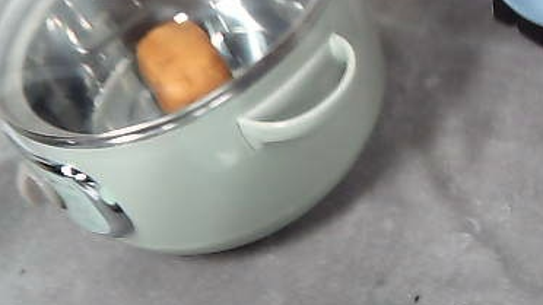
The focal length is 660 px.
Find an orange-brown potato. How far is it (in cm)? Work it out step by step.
Location: (181, 66)
Edge pixels: (146, 80), (211, 43)
Span in the image = sqrt((211 - 146)**2 + (80 - 43)**2) = 75 px
True span ~ 4.9 cm
Depth = focal length * true span / span in the image = 660 * 4.9 / 75 = 43.1 cm
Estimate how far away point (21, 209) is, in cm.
54.9
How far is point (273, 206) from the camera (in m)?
0.40
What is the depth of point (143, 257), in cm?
47.5
